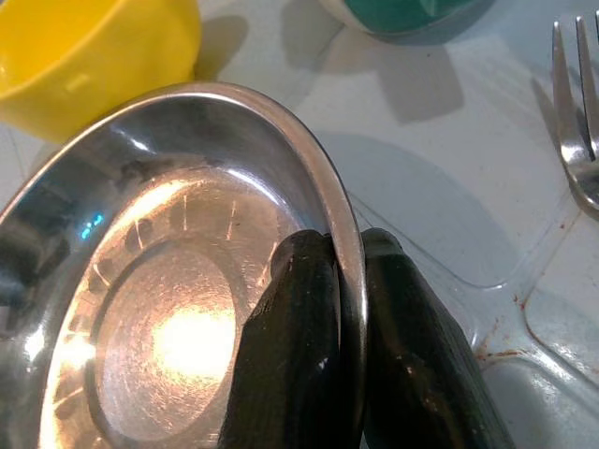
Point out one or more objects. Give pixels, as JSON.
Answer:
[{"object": "fork", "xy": [587, 178]}]

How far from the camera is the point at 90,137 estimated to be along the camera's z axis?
15.2 cm

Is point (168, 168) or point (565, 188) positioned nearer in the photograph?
point (565, 188)

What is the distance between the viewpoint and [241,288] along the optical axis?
0.125 metres

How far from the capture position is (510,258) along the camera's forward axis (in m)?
0.115

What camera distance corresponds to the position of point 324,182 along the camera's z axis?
0.284 feet

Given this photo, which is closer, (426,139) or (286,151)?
(286,151)

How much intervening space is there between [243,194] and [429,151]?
70 mm

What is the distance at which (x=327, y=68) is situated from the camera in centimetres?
18.1

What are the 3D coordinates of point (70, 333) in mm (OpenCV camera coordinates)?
(-96, 49, 160)

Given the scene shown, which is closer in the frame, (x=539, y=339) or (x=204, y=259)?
(x=539, y=339)

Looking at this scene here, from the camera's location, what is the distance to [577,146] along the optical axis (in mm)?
115

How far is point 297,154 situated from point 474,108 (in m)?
0.082

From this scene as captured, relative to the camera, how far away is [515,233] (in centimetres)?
11.7

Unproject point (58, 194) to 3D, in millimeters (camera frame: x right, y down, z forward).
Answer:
(-100, -10, 158)

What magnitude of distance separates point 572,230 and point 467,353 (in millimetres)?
76

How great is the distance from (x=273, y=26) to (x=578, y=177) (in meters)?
0.167

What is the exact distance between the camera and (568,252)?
0.357 ft
